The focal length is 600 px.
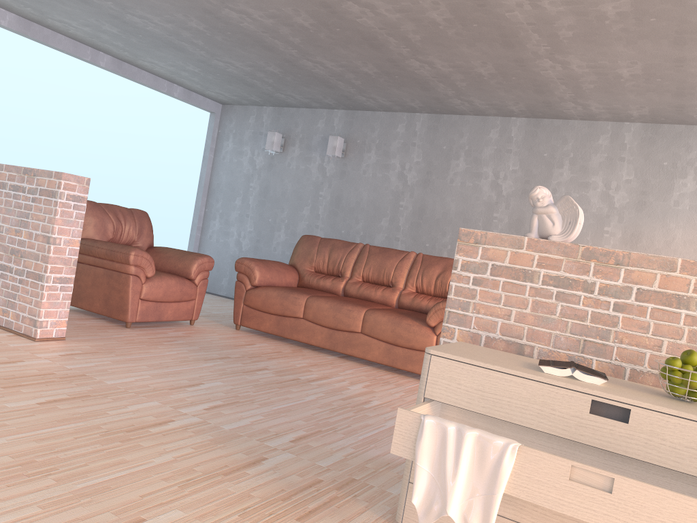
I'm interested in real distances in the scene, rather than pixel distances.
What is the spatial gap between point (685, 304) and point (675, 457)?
0.62m

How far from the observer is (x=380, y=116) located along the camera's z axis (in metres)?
6.80

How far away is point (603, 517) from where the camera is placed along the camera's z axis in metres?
1.53

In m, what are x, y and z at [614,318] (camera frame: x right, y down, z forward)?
(0.95, 0.20, 2.16)

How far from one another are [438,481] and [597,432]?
48cm

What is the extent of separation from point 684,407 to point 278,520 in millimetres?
1270

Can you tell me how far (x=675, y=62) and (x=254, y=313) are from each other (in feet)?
12.2

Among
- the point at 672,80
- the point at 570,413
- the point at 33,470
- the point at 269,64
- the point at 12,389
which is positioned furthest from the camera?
the point at 269,64

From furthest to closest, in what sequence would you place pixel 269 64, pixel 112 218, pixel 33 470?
pixel 269 64, pixel 112 218, pixel 33 470

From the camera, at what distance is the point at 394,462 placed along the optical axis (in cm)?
266

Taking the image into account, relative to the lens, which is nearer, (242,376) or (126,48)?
(242,376)

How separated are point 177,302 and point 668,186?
4.39 meters

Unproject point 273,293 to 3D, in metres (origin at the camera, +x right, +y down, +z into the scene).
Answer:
(-0.65, 0.27, 5.21)

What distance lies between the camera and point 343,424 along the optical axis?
3.10 metres

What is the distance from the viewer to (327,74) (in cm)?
568

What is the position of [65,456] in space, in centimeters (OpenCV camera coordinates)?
(-100, 69, 214)

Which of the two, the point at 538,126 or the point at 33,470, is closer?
the point at 33,470

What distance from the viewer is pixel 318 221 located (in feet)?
23.3

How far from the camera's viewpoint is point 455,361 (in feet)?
6.44

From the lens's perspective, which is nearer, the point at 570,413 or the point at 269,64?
the point at 570,413

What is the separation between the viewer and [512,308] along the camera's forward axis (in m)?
2.34

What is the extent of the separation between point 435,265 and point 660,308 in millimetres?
3259

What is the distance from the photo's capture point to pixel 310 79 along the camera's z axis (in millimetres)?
5957
